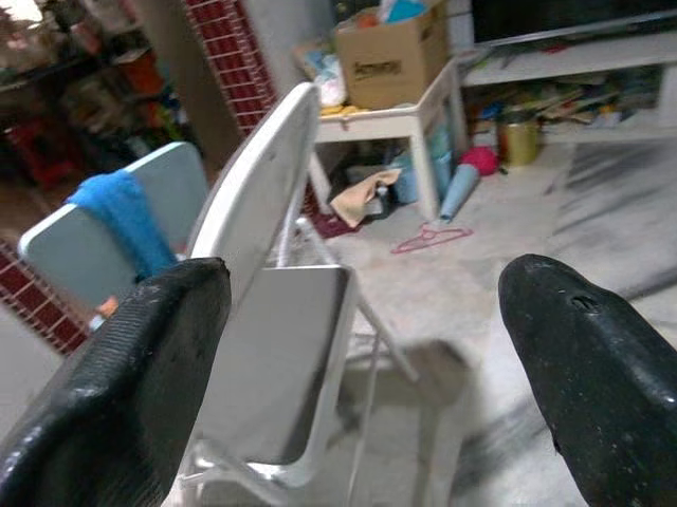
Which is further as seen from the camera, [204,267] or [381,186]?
[381,186]

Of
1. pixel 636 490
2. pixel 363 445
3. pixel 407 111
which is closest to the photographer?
pixel 636 490

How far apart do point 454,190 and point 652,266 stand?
22.59 inches

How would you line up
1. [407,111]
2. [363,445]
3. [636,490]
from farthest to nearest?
[407,111], [363,445], [636,490]

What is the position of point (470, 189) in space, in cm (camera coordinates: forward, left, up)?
(140.6, -41.1, 20.6)

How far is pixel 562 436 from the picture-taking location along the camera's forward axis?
0.079m

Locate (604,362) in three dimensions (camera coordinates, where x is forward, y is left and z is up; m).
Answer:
(0.064, -0.039, -0.016)

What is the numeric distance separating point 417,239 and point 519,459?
694 millimetres

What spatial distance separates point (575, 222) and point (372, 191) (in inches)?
23.23

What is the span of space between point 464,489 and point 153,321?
2.763ft

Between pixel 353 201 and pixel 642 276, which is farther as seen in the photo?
pixel 353 201

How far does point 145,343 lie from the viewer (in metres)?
0.062

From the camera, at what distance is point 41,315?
1000 mm

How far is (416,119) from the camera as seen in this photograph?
1.185m

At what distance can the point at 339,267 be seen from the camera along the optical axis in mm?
732

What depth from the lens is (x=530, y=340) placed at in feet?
0.279

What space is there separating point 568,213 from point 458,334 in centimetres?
51.7

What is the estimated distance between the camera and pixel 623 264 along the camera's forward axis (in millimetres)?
1020

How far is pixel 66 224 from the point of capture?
674mm

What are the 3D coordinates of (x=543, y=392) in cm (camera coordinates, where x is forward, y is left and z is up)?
(8.4, -3.9, -2.7)

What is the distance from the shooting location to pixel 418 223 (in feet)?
4.538

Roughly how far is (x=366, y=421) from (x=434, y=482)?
164 mm

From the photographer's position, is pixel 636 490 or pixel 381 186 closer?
pixel 636 490
